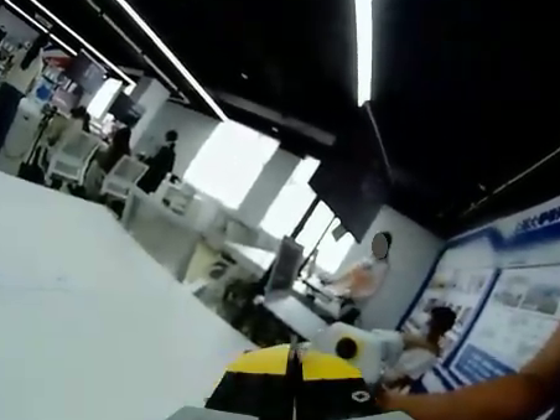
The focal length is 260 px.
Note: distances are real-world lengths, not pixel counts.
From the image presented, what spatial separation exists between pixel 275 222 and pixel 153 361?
444.2cm

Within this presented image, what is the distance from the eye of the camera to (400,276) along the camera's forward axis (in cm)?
404.0

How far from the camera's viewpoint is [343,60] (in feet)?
8.157

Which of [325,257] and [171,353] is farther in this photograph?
[325,257]

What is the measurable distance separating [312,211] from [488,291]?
212.2cm

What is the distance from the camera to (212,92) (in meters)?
4.536

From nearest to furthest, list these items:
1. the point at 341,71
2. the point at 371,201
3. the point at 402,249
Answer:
1. the point at 371,201
2. the point at 341,71
3. the point at 402,249

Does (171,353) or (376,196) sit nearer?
(171,353)

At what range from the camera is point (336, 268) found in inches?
169.01

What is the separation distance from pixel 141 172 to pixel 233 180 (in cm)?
251.8

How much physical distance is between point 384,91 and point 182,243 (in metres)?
2.520

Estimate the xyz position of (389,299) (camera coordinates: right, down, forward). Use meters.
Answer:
(1.845, 1.498, 3.977)

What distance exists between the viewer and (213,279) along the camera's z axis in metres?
2.190

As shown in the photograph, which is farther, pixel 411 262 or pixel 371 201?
pixel 411 262

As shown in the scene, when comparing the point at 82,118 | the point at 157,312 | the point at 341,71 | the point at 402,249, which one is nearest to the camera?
the point at 157,312

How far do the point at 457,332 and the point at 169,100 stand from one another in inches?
282.89

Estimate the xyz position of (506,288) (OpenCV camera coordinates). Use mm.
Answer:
(1923, 638, 1541)

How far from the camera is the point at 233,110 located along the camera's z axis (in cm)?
522.1

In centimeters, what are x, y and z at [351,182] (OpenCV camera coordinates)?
(25.8, -10.1, 92.8)

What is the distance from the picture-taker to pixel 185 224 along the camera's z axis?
1.045 m

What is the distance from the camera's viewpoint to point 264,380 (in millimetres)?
77

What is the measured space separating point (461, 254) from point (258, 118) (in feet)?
13.932

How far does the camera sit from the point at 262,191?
503.0cm
